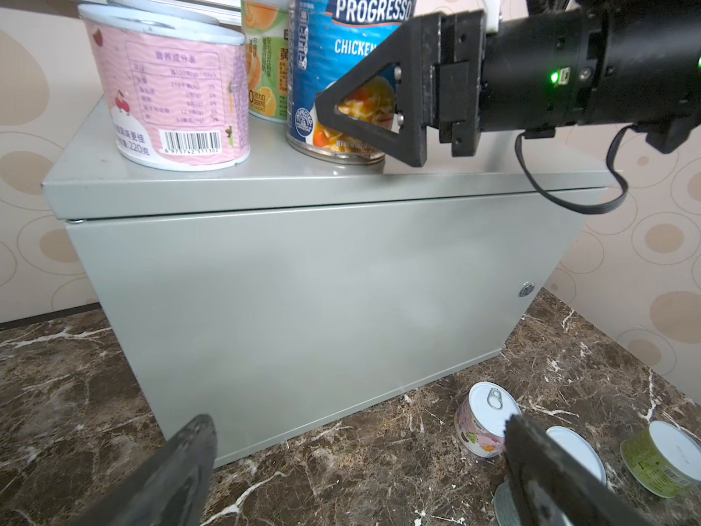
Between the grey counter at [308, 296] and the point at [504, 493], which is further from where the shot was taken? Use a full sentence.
Of the point at [504, 493] and the grey counter at [308, 296], the camera is farther from the point at [504, 493].
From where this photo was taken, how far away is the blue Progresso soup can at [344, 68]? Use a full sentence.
The blue Progresso soup can at [344, 68] lies at roughly 182 mm from the camera.
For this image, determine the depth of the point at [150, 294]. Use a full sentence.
The distance from the camera to the point at [150, 294] is 198 mm.
